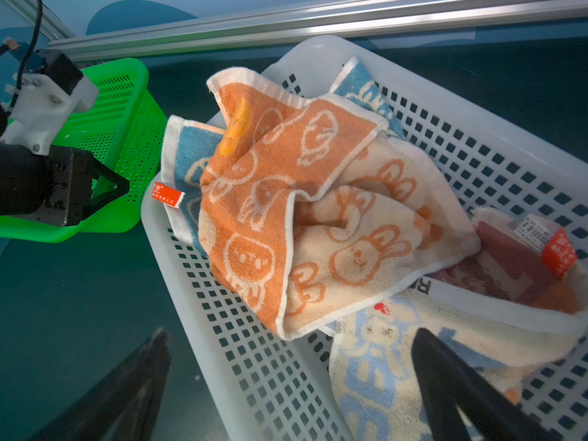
(1) In the picture, would the blue towel at pixel (x=190, y=153) be moved right or left to get to the lettered towel at pixel (x=368, y=382)?
Solution: right
(2) Which sideways move, left or right, lines the gripper up with the white basket at pixel (x=162, y=252)?
Solution: left
(3) Horizontally, relative to the orange towel at pixel (x=273, y=183), is the white basket at pixel (x=162, y=252) left or right in the picture?
Solution: left
(4) In the image, is the white basket at pixel (x=162, y=252) up or down from the blue towel at pixel (x=190, y=153)?
Solution: down
(5) vertically in the picture, does the orange towel at pixel (x=273, y=183) go down or up to reach the white basket at pixel (x=162, y=252)?
Solution: down
(6) in the picture, is the lettered towel at pixel (x=368, y=382) down or up relative to the white basket at pixel (x=162, y=252)?
Solution: down
